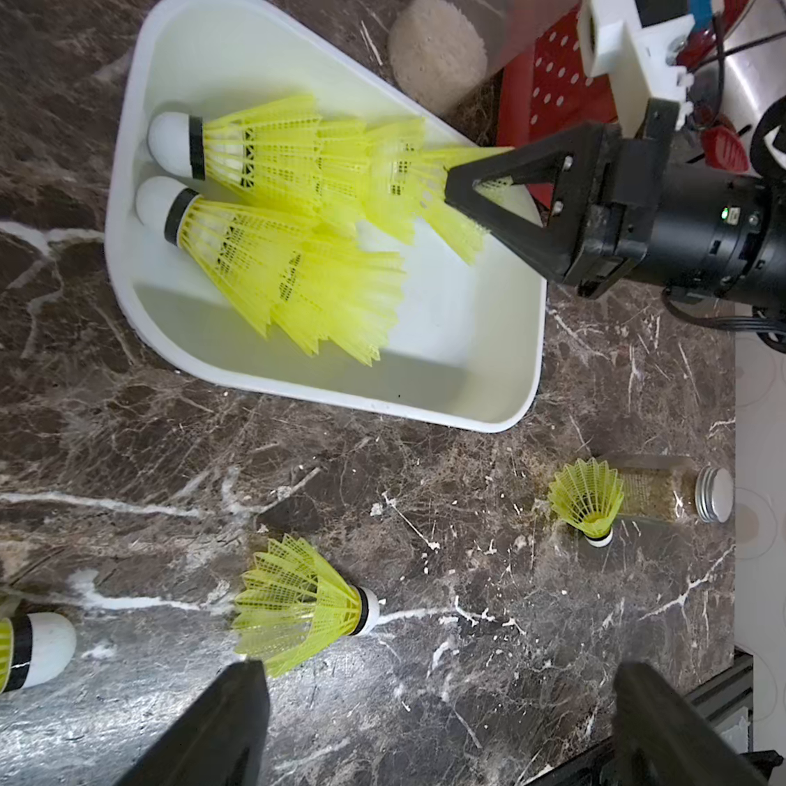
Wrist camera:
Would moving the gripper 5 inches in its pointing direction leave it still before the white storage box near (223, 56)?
yep

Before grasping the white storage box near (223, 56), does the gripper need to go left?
yep

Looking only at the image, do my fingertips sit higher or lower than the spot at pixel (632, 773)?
higher

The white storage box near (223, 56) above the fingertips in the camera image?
yep

